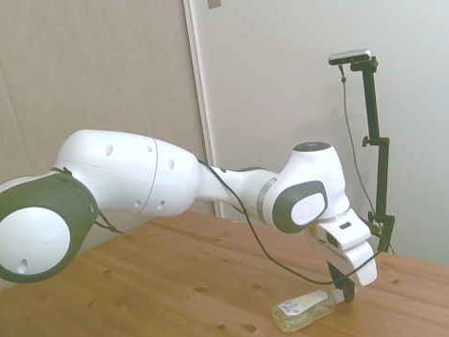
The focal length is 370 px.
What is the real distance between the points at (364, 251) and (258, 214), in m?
0.191
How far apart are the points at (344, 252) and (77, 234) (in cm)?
44.2
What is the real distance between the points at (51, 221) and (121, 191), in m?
0.101
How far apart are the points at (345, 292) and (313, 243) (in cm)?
11.3
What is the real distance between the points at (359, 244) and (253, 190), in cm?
20.2
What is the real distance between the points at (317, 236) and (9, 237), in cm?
50.5
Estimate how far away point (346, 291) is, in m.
0.742
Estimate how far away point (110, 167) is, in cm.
44.9
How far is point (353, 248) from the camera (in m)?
0.637
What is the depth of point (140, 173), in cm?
46.4
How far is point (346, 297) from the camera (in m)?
0.753
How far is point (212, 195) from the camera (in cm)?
65.5
